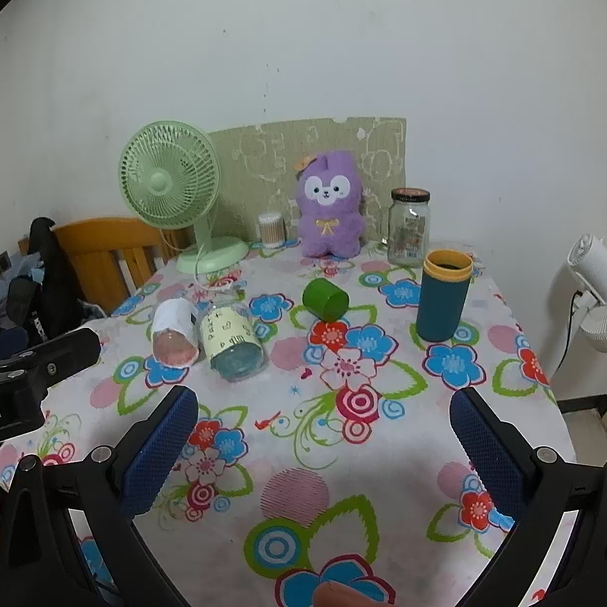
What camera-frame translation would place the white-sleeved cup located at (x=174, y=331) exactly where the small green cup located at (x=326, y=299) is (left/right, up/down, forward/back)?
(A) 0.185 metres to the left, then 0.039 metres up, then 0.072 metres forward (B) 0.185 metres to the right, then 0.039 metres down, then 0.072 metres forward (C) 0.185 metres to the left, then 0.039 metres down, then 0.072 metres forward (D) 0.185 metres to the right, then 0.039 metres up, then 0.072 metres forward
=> (D) 0.185 metres to the right, then 0.039 metres up, then 0.072 metres forward
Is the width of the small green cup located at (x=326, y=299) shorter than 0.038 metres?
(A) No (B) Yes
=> (A) No
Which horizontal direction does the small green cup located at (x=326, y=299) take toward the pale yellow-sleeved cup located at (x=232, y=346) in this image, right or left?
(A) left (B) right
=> (A) left
